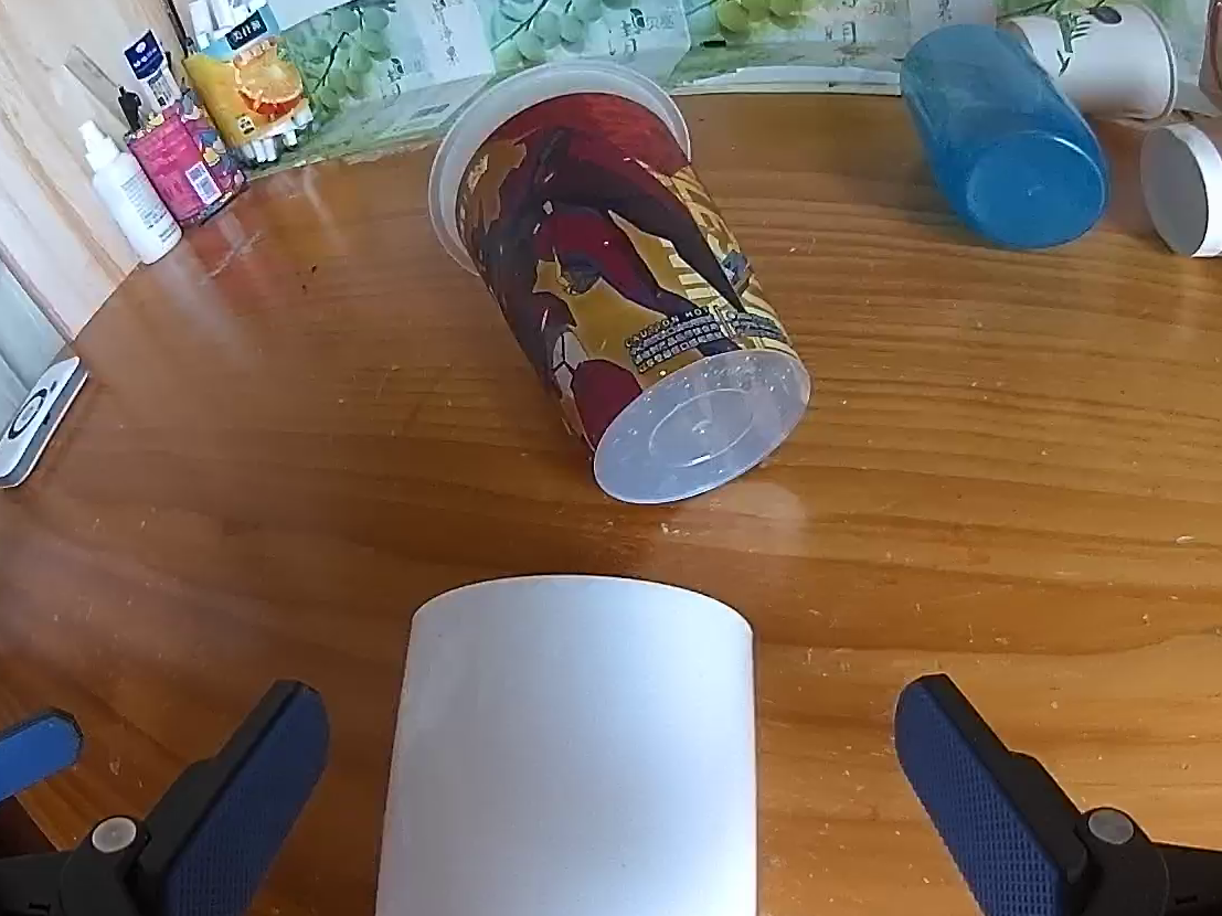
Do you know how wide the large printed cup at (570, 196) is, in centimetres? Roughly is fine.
6 cm
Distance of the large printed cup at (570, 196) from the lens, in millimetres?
157 mm
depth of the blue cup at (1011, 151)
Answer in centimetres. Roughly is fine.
18 cm
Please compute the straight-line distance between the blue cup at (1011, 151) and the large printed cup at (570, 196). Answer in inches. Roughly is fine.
6 in
